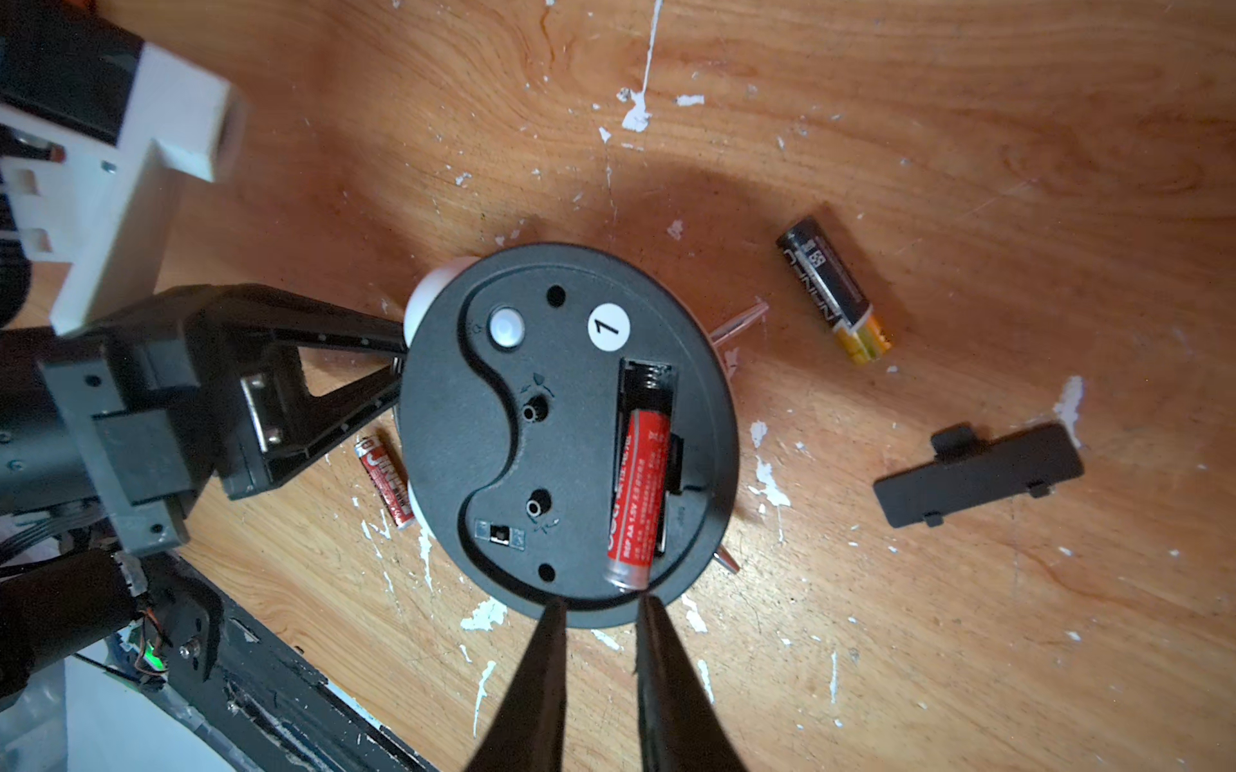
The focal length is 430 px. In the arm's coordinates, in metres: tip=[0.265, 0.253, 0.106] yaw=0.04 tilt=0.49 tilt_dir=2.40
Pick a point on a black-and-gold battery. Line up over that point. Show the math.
Black-and-gold battery: at (832, 291)
Where the gripper would land: (641, 561)
Error right in the picture ≈ 0.049 m
Error up in the picture ≈ 0.070 m
Picture right, in the arm's axes = (cos(yaw), sin(yaw)) = (cos(0.04), sin(0.04)) = (0.999, 0.040)
Picture up, in the arm's axes = (-sin(yaw), cos(yaw)) = (-0.040, 0.999)
Move = error right · picture right + error up · picture up = 0.049 · (0.999, 0.040) + 0.070 · (-0.040, 0.999) = (0.046, 0.072) m
Goal = tip + move = (0.265, 0.253) + (0.046, 0.072) = (0.311, 0.325) m
Length of the move = √(0.046² + 0.072²) = 0.085 m
Lined up to begin with (within 0.02 m)? 0.085 ≥ 0.02, so no
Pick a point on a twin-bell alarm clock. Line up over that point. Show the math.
Twin-bell alarm clock: at (569, 435)
Where the gripper would land: (641, 561)
Error right in the picture ≈ -0.028 m
Error up in the picture ≈ 0.027 m
Picture right, in the arm's axes = (cos(yaw), sin(yaw)) = (cos(0.04), sin(0.04)) = (0.999, 0.040)
Picture up, in the arm's axes = (-sin(yaw), cos(yaw)) = (-0.040, 0.999)
Move = error right · picture right + error up · picture up = -0.028 · (0.999, 0.040) + 0.027 · (-0.040, 0.999) = (-0.029, 0.026) m
Goal = tip + move = (0.265, 0.253) + (-0.029, 0.026) = (0.236, 0.279) m
Length of the move = √((-0.029)² + 0.026²) = 0.039 m
Lined up to begin with (within 0.02 m)? 0.039 ≥ 0.02, so no
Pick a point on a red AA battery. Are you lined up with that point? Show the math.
Red AA battery: at (638, 488)
Where the gripper would land: (641, 561)
Error right in the picture ≈ -0.002 m
Error up in the picture ≈ 0.018 m
Picture right, in the arm's axes = (cos(yaw), sin(yaw)) = (cos(0.04), sin(0.04)) = (0.999, 0.040)
Picture up, in the arm's axes = (-sin(yaw), cos(yaw)) = (-0.040, 0.999)
Move = error right · picture right + error up · picture up = -0.002 · (0.999, 0.040) + 0.018 · (-0.040, 0.999) = (-0.003, 0.018) m
Goal = tip + move = (0.265, 0.253) + (-0.003, 0.018) = (0.262, 0.271) m
Length of the move = √((-0.003)² + 0.018²) = 0.018 m
Lined up (within 0.02 m)? 0.018 < 0.02, so yes
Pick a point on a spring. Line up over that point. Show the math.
Spring: at (649, 380)
Where the gripper would land: (641, 561)
Error right in the picture ≈ -0.002 m
Error up in the picture ≈ 0.045 m
Picture right, in the arm's axes = (cos(yaw), sin(yaw)) = (cos(0.04), sin(0.04)) = (0.999, 0.040)
Picture up, in the arm's axes = (-sin(yaw), cos(yaw)) = (-0.040, 0.999)
Move = error right · picture right + error up · picture up = -0.002 · (0.999, 0.040) + 0.045 · (-0.040, 0.999) = (-0.004, 0.045) m
Goal = tip + move = (0.265, 0.253) + (-0.004, 0.045) = (0.261, 0.298) m
Length of the move = √((-0.004)² + 0.045²) = 0.045 m
Lined up to begin with (within 0.02 m)? 0.045 ≥ 0.02, so no
